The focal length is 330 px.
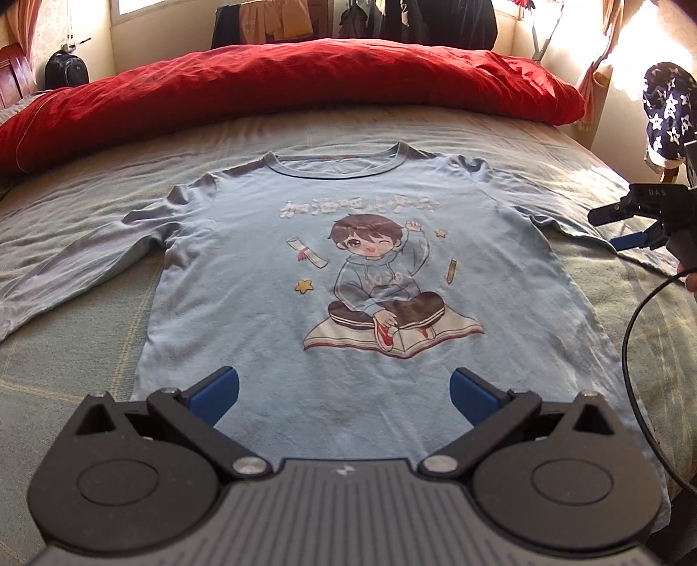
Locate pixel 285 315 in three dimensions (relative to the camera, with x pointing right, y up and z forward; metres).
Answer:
(-0.042, -0.016, 0.229)

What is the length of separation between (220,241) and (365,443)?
22.0cm

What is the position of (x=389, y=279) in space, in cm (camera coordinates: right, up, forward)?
(3.5, 1.1, 25.5)

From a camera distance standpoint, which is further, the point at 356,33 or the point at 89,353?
the point at 356,33

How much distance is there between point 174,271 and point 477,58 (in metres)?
0.98

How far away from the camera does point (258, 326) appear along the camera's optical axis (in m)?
0.22

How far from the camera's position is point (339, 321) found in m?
0.23

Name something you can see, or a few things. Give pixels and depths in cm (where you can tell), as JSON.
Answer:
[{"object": "bed", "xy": [87, 370], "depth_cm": 18.7}, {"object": "black bag", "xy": [65, 70]}, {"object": "black cable", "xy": [625, 348]}, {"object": "light blue long-sleeved shirt", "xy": [357, 261], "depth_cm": 26.8}, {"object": "red duvet", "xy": [283, 82], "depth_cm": 56.2}]

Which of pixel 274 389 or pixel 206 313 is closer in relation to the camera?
pixel 274 389

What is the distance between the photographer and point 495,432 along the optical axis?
0.07 metres

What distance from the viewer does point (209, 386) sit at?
112 mm

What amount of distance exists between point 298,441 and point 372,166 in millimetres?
356

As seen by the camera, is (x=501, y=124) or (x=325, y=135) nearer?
(x=325, y=135)

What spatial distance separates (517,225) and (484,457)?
11.99 inches

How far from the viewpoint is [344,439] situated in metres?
0.17

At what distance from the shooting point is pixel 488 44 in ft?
4.01

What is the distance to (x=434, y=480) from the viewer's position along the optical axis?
0.187 feet

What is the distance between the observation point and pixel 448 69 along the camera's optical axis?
60.2 cm
